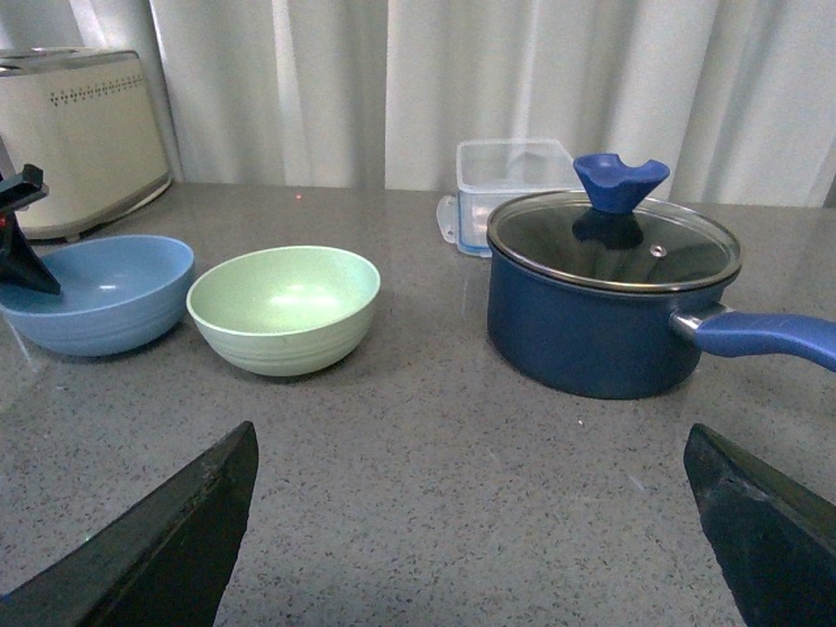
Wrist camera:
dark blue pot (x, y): <608, 307>
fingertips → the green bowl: 33.9 cm
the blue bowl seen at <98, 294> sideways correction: Left: 27.5 cm
